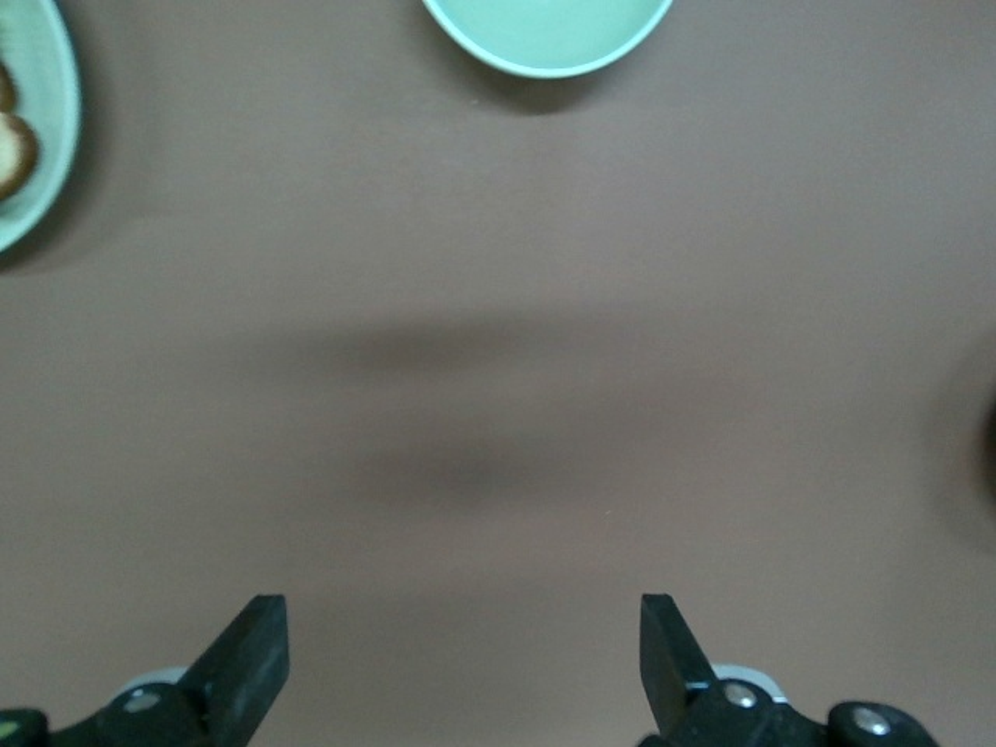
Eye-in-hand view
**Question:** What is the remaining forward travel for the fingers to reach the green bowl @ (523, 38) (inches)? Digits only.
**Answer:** 6.8

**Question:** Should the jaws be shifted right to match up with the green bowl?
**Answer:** Yes.

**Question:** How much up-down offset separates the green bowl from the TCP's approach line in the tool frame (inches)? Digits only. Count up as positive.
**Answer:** +9.0

